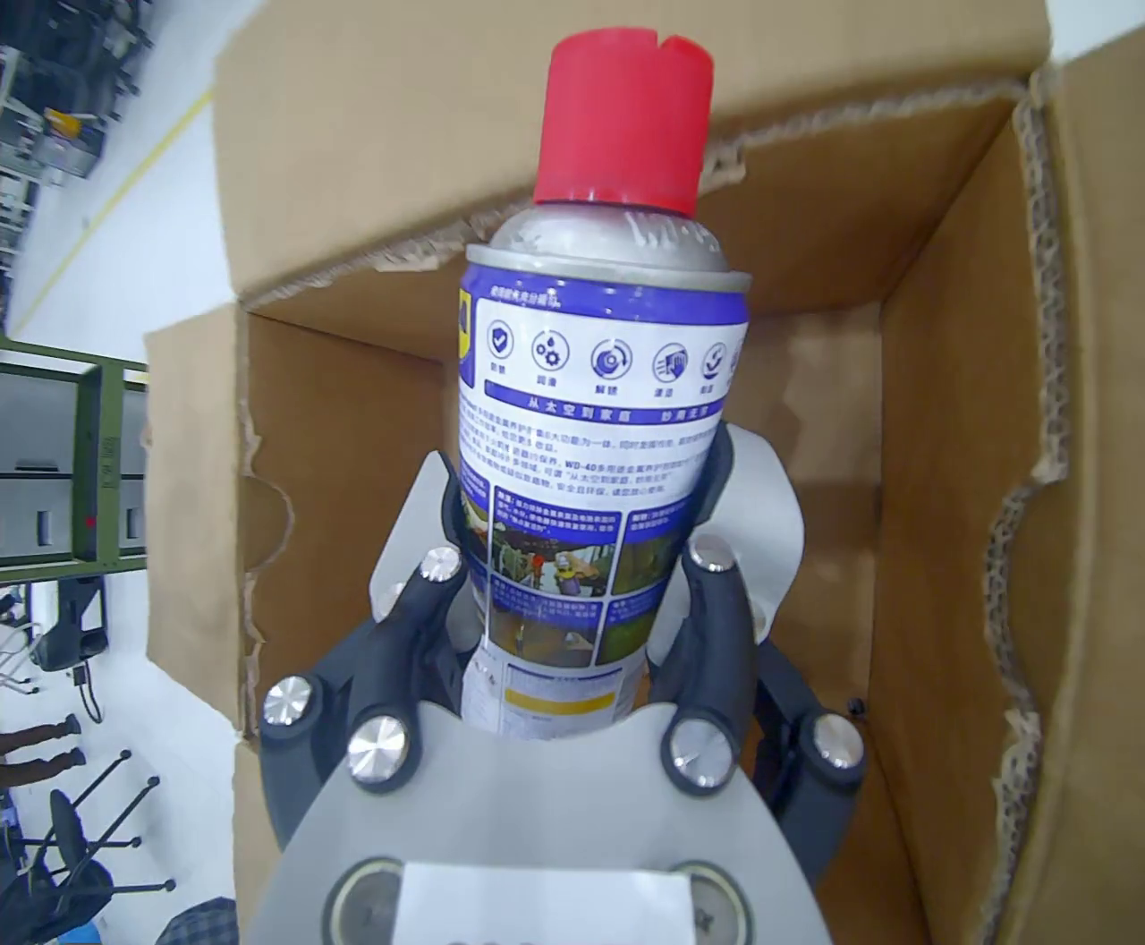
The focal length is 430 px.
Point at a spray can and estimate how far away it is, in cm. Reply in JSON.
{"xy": [602, 316], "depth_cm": 6.9}
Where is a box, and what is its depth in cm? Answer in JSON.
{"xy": [900, 158], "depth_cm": 10.4}
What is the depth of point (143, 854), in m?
1.91
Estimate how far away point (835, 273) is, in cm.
17.5
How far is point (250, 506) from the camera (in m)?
0.22
